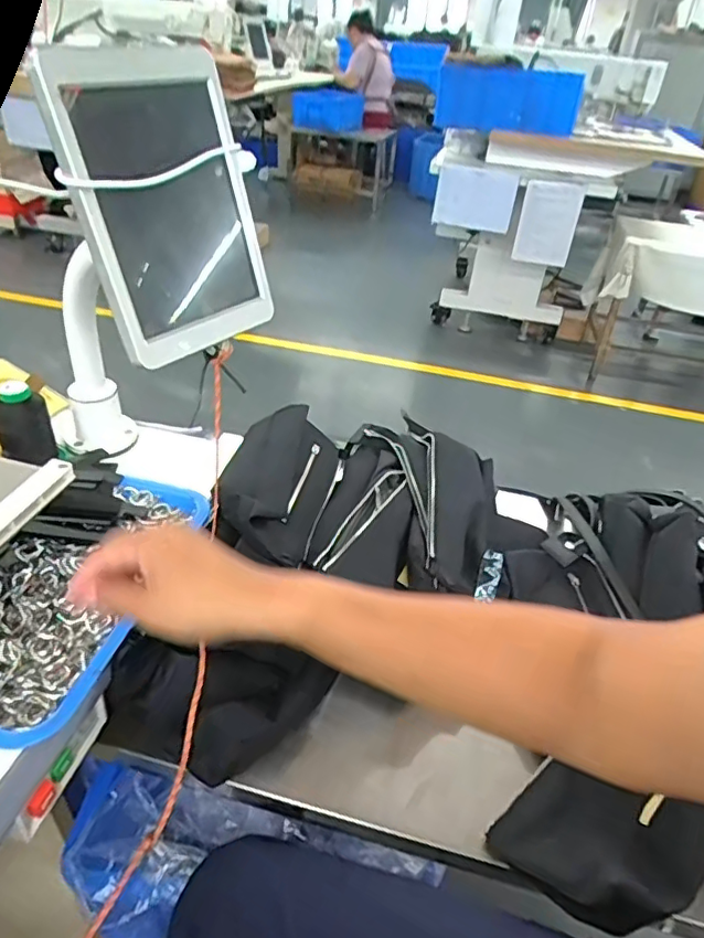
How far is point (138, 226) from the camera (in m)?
0.461
